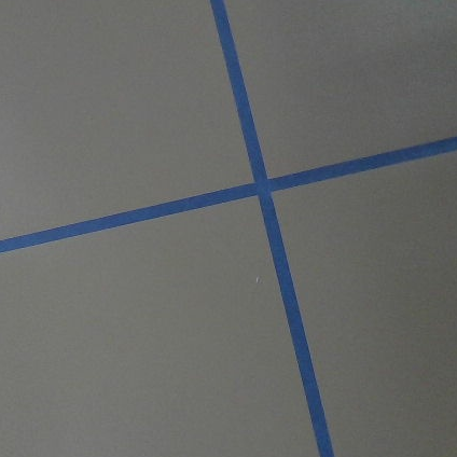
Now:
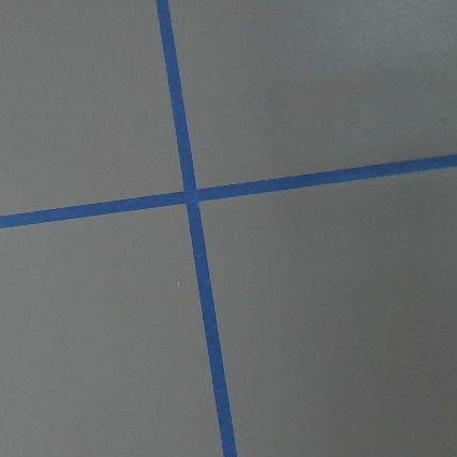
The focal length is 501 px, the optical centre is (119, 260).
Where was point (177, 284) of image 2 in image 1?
[255, 279]
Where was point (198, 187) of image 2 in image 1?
[269, 176]
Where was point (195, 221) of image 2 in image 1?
[269, 213]
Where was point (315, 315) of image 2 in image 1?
[405, 301]
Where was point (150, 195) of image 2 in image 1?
[219, 190]
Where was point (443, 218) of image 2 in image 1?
out of view
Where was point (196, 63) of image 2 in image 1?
[256, 46]
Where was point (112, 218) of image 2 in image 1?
[182, 217]
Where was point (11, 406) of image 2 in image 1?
[97, 415]
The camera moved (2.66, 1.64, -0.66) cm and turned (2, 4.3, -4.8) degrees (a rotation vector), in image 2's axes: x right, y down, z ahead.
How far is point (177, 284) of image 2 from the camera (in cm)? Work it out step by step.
Same point in image 1: (255, 279)
Lens distortion: small
Corrected for the turn = (255, 279) rotated by (-2, -4.3, 4.8) degrees = (213, 306)
Parallax in x = 213 - 177 = 36 px
Pixels from centre = 213 - 119 = 94 px
Depth = (focal length · move right - pixels from centre · move ahead) / parallax = (501 · 2.66 - 94 · (-0.66)) / 36 = (1332.66 - (-62.04)) / 36 = 1394.7 / 36 = 38.7 cm
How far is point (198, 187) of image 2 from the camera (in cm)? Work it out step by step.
Same point in image 1: (269, 176)
Lens distortion: small
Corrected for the turn = (269, 176) rotated by (-2, -4.3, 4.8) degrees = (234, 206)
Parallax in x = 234 - 198 = 36 px
Pixels from centre = 234 - 119 = 115 px
Depth = (focal length · move right - pixels from centre · move ahead) / parallax = (501 · 2.66 - 115 · (-0.66)) / 36 = (1332.66 - (-75.9)) / 36 = 1408.56 / 36 = 39.1 cm
